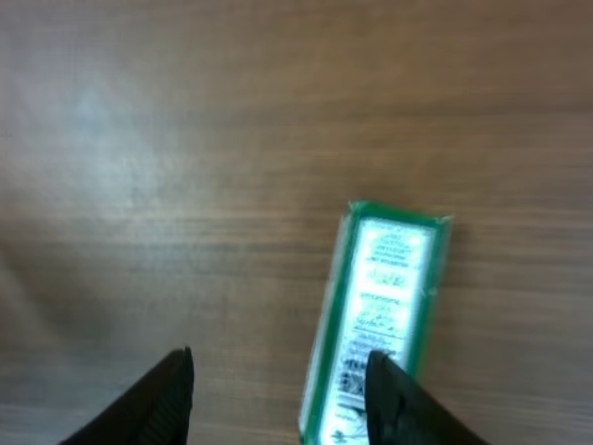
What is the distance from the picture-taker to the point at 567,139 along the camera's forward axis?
0.511 feet

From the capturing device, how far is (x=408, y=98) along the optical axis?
0.537ft

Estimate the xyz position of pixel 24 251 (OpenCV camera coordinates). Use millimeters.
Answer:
(-133, 14, 188)

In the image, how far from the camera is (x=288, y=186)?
6.71 inches

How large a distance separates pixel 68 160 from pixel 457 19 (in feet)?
0.596

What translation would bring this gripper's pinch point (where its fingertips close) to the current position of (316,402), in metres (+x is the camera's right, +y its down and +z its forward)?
(0.012, 0.030, 0.050)

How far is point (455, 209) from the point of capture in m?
0.161

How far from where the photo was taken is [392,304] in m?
0.138

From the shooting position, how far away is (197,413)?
0.176 m

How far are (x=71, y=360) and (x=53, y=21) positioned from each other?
0.163m

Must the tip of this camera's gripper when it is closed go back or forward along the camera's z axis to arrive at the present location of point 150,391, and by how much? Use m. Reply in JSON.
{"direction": "back", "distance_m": 0.025}

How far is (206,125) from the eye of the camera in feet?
0.576

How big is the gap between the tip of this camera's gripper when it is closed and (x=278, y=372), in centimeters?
8.2

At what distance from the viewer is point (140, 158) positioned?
0.590 feet

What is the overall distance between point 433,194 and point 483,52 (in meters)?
0.059

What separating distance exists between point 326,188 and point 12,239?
155mm

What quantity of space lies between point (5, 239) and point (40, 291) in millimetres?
32

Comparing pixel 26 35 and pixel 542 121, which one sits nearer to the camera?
pixel 542 121

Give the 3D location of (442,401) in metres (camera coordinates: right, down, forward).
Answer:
(0.058, 0.071, 0.162)

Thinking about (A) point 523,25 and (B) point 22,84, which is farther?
(B) point 22,84

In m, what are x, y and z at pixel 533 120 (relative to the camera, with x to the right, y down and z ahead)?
(0.091, -0.039, 0.157)

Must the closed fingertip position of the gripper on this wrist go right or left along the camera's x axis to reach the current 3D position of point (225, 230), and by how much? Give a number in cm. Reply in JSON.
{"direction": "left", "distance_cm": 2.7}

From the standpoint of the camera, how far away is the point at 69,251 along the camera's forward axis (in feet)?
0.606

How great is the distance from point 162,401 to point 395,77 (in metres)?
0.146

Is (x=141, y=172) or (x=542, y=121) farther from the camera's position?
(x=141, y=172)
